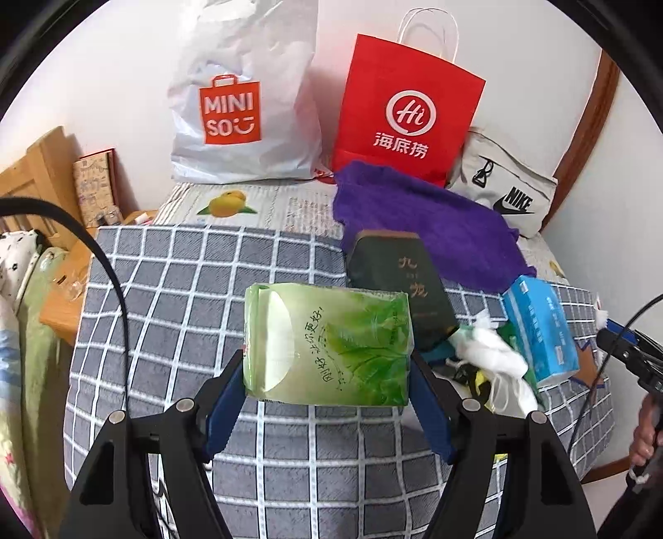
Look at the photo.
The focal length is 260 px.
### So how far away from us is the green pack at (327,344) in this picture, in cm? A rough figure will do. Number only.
10

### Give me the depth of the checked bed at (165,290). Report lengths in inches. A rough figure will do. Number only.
9

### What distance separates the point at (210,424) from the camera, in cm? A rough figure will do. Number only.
6

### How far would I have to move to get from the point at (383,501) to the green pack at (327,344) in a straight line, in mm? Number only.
172

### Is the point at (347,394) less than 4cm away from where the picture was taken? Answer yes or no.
No

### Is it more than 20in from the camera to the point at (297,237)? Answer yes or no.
No

